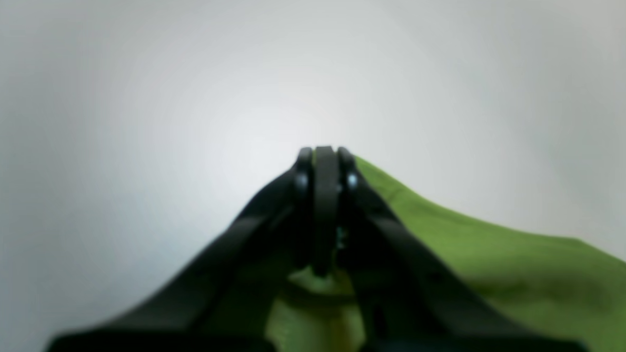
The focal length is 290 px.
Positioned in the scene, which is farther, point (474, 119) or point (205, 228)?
point (474, 119)

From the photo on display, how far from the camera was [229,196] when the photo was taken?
0.448ft

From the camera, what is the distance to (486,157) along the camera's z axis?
17.1cm

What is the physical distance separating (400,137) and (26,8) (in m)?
0.220

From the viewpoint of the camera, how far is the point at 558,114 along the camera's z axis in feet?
0.641

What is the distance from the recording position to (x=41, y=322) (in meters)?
0.107

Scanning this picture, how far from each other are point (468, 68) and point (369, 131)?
9.6 cm

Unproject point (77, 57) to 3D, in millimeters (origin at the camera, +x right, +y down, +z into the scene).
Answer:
(-123, -62, 151)

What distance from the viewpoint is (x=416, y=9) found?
210mm

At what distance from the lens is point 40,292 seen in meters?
0.111

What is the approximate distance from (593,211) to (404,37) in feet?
0.541

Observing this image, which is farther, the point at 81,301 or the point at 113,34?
the point at 113,34

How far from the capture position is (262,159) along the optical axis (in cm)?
14.6

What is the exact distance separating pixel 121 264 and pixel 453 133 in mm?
185

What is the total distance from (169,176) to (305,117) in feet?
0.247

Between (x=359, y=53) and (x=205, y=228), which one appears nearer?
(x=205, y=228)

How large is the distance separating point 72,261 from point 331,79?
154mm

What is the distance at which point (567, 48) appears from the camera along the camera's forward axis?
0.738 feet

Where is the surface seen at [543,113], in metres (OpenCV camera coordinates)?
(0.158, -0.043, 0.193)

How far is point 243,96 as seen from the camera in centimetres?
15.8

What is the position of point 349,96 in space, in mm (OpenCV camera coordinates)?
(22, -47, 170)
